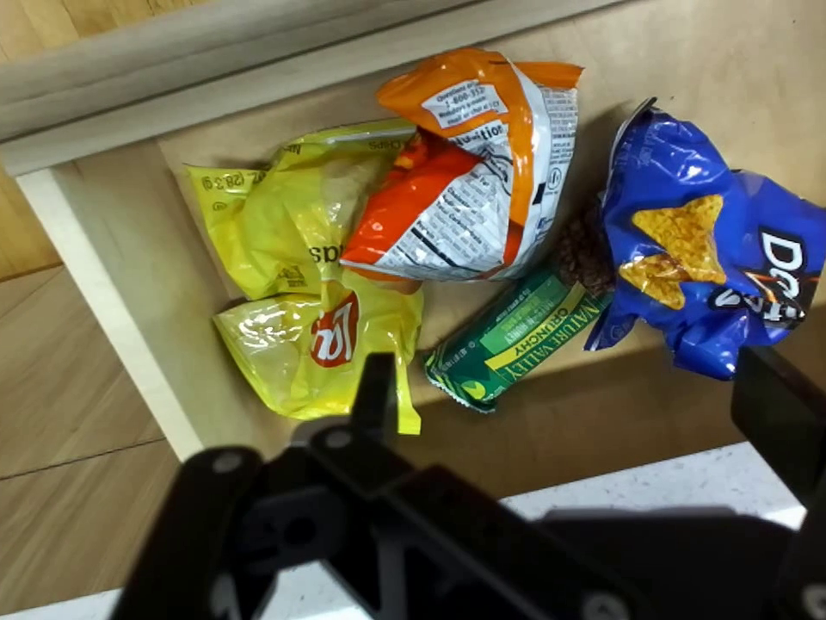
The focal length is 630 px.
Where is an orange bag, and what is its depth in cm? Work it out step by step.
Pixel: (459, 213)
Edge pixels: (441, 279), (490, 52)
Apparent size = sqrt((490 - 441)^2 + (279 - 52)^2) = 232 px
Real size: about 8.8 cm
Depth = focal length * real size / apparent size = 630 * 8.8 / 232 = 23.9 cm
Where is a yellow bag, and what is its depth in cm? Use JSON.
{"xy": [302, 334], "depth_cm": 30.5}
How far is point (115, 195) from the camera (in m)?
0.255
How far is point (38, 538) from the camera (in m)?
0.370
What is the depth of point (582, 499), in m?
0.256
